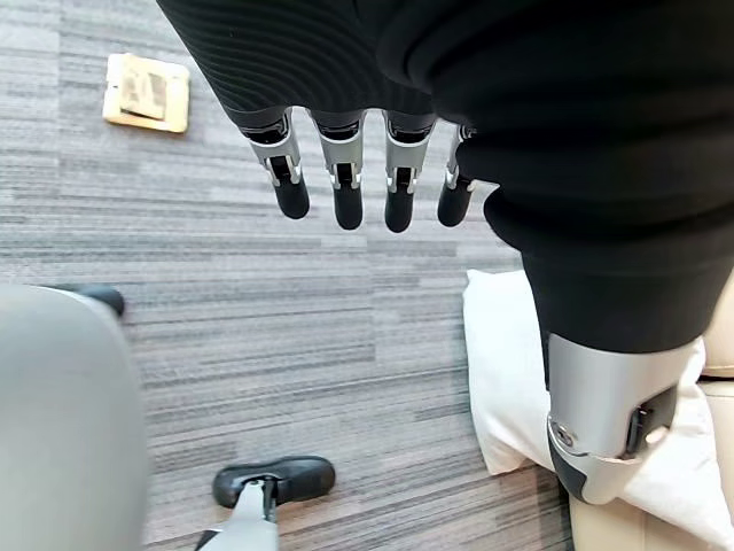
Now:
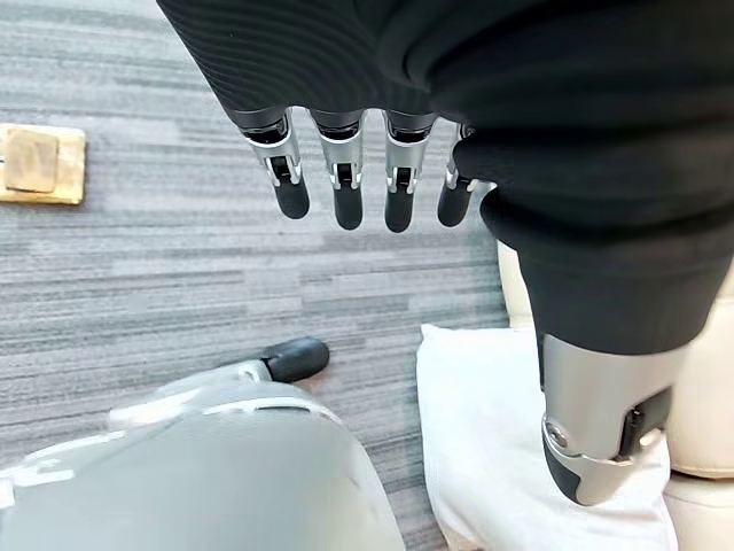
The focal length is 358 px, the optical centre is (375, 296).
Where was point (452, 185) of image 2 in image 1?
on the gripper
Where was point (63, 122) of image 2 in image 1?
[170, 58]
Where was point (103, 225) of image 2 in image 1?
[203, 155]
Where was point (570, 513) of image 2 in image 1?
hidden
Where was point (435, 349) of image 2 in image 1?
[480, 290]
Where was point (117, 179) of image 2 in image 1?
[214, 115]
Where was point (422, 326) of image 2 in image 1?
[468, 273]
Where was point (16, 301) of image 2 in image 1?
[126, 214]
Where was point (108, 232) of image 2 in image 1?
[207, 161]
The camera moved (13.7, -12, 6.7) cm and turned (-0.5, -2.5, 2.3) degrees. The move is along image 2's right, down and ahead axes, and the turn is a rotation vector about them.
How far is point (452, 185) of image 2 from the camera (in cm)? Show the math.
In image 1: it moves with the camera, so can't triangulate
Depth ≈ 14.9 cm
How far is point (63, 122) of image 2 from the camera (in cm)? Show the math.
In image 1: (170, 58)
Lens distortion: small
Corrected for the turn = (170, 58) rotated by (0.5, 2.5, -2.3) degrees = (180, 67)
Disparity in x = 180 - 63 = 117 px
Pixels from centre = 180 - 375 = -195 px
Depth = (focal length · move right - pixels from centre · move ahead) / disparity = (358 · 13.7 - (-195) · 6.7) / 117 = (4904.6 - (-1306.5)) / 117 = 6211.1 / 117 = 53.1 cm
